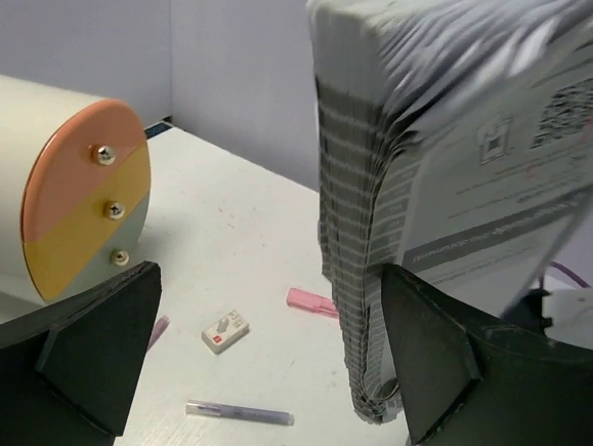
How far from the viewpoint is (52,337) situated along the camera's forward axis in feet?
0.260

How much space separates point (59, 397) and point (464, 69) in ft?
0.375

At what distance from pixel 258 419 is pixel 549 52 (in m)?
0.440

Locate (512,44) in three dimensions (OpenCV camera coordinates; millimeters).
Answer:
(49, -41, 93)

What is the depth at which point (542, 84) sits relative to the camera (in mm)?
107

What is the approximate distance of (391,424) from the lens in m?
0.468

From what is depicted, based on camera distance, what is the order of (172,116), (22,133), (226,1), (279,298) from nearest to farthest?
(22,133) → (279,298) → (226,1) → (172,116)

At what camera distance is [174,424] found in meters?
0.422

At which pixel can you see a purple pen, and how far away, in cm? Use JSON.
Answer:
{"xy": [241, 413], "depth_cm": 43.7}

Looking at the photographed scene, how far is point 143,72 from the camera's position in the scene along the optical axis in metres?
0.804

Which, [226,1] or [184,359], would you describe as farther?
[226,1]

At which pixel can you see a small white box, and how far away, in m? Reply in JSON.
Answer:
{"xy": [224, 329], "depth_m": 0.505}

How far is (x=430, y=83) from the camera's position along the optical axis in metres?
0.093

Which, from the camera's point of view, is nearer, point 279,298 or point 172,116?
point 279,298

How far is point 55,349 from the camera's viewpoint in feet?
0.264

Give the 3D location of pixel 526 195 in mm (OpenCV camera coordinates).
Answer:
(87, -10, 155)

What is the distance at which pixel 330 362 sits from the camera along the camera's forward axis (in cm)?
51.5

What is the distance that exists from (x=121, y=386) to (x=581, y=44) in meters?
0.151

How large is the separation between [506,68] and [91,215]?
42.6 cm
